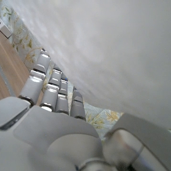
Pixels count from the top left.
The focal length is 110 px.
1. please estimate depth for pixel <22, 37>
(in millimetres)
632
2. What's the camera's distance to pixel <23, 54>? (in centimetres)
60.7
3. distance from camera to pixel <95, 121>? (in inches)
17.6
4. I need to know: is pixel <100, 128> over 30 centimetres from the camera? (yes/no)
yes
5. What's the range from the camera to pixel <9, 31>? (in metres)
0.666
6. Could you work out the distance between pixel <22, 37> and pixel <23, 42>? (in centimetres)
3.7
